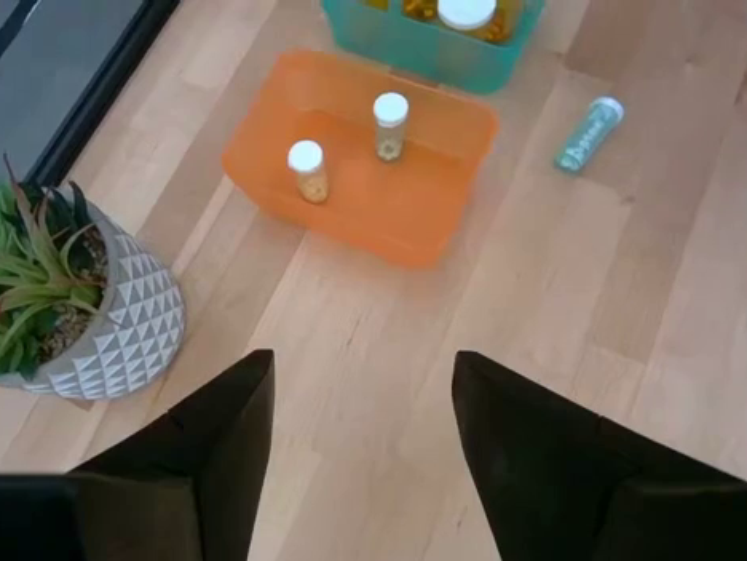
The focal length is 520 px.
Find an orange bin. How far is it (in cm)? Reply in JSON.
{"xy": [391, 210], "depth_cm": 44.3}
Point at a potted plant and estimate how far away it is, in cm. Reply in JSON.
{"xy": [47, 301], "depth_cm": 29.4}
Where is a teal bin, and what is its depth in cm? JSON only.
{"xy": [465, 63], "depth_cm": 43.5}
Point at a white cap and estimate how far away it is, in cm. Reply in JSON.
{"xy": [391, 106], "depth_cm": 39.9}
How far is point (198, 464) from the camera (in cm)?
6.4
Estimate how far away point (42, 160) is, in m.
0.485
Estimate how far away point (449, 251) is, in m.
0.426
